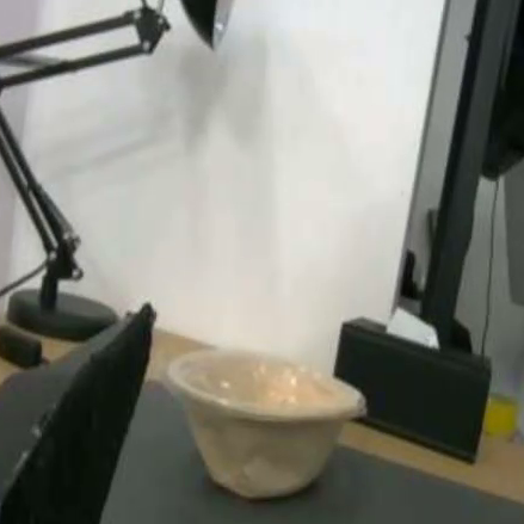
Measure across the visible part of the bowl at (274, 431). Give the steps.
Real size ≈ 13.4 cm
Edge pixels: (178, 394), (330, 453)
Size in the image = √((330 − 178)² + (453 − 394)²) = 163 px
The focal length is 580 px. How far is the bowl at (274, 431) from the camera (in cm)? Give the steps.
Distance from the camera = focal length × real size / size in the image = 580 × 13.4 / 163 = 47.7 cm
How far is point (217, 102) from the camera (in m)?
0.960
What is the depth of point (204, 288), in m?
0.980
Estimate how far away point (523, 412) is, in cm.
302.8
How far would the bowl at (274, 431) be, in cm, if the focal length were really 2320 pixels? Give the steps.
Distance from the camera = focal length × real size / size in the image = 2320 × 13.4 / 163 = 190.7 cm
